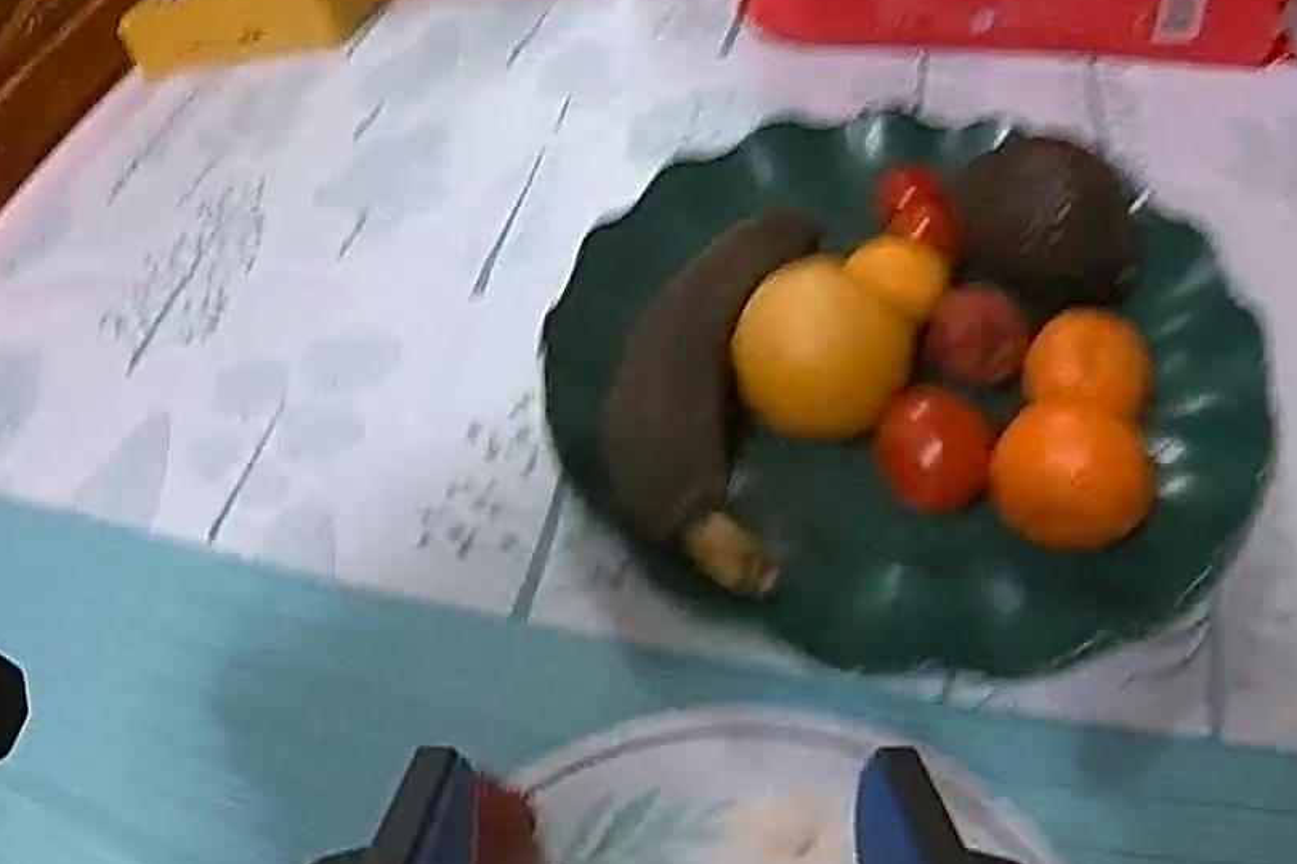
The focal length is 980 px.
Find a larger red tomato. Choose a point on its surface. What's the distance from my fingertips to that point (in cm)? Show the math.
Where the fingertips would meet: at (672, 784), depth ≈ 12.9 cm
Larger red tomato: at (932, 443), depth ≈ 27.1 cm
Forward = object depth - fingertip depth = 27.1 - 12.9 = 14.2 cm
Right of the fingertips ≈ 7.5 cm
Down from the fingertips ≈ -5.7 cm
Total distance = sqrt(forward^2 + right^2 + down^2) = sqrt(14.2^2 + 7.5^2 + (-5.7)^2) = 17.0 cm
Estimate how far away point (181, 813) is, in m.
0.271
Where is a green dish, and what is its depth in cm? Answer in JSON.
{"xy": [879, 587], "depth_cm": 27.1}
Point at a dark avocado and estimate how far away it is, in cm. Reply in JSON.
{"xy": [1047, 210], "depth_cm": 28.7}
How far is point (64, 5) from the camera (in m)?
1.147
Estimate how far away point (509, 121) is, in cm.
44.3
